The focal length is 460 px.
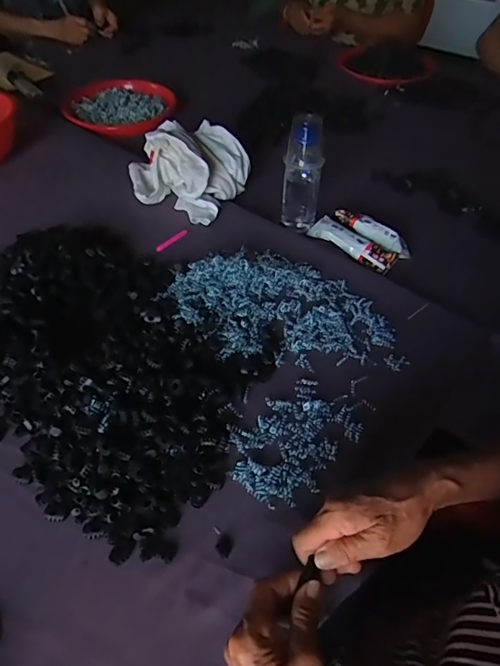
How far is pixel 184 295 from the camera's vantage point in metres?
0.656

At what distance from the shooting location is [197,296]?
653mm

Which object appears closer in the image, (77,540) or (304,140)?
(77,540)

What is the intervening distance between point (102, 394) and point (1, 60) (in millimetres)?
1246

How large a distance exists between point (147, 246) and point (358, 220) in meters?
0.356

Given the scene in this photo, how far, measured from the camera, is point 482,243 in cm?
81.4

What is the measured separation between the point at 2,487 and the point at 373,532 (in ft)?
1.221

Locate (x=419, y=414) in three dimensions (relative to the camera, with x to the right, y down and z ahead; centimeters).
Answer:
(20.1, 9.6, 54.9)

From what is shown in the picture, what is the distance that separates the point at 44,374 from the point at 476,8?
2683mm

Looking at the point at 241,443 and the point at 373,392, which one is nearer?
the point at 241,443

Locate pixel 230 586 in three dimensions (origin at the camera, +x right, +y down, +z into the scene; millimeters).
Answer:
(-18, 233, 426)

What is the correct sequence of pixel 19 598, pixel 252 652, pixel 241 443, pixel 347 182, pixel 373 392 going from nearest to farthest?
pixel 252 652, pixel 19 598, pixel 241 443, pixel 373 392, pixel 347 182

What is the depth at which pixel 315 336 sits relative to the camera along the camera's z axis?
0.624 metres

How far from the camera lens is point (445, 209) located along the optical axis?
0.859 meters

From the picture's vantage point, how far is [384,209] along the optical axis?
87.5cm

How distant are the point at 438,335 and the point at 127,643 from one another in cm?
53.6

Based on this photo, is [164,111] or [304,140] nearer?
[304,140]

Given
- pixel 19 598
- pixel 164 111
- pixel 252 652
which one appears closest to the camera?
pixel 252 652

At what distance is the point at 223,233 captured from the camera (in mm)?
772

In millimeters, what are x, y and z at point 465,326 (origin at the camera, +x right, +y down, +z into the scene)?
(307, -9, 661)

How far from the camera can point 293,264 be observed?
28.23 inches

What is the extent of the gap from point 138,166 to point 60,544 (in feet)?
2.209

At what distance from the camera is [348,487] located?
485mm
